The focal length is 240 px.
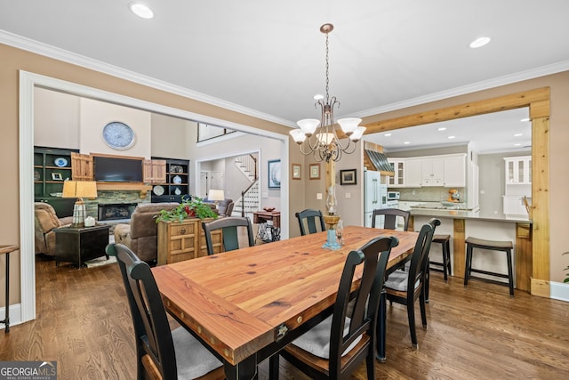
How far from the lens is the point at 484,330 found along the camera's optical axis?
212 centimetres

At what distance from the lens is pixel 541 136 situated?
279 cm

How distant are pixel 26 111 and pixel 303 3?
106 inches

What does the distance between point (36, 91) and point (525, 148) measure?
14.0 meters

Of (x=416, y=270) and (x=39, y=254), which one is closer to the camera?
(x=416, y=270)

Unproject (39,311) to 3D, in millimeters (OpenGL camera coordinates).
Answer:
(-2491, -1230, -2445)

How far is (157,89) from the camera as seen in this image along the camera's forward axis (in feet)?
10.1

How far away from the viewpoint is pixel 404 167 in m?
7.30

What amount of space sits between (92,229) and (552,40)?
6.22 meters

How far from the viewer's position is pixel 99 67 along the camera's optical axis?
2621 mm

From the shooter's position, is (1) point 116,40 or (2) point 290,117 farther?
(2) point 290,117

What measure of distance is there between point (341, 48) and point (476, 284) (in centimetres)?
336

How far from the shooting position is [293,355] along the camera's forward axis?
124cm

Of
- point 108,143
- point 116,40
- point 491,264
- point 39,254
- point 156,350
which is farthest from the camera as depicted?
point 108,143

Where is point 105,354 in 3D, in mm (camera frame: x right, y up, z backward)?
(-1360, -1249, -1825)

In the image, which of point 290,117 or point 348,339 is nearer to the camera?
point 348,339

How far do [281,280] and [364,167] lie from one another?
4296 millimetres

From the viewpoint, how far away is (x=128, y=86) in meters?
2.86

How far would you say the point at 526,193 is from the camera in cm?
684

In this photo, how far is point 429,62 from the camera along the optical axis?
2594 millimetres

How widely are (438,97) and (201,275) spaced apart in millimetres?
3853

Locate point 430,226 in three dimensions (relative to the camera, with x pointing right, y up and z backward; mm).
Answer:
(1096, -273, -1802)

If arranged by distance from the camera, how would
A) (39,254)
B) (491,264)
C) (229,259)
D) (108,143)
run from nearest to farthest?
(229,259), (491,264), (39,254), (108,143)
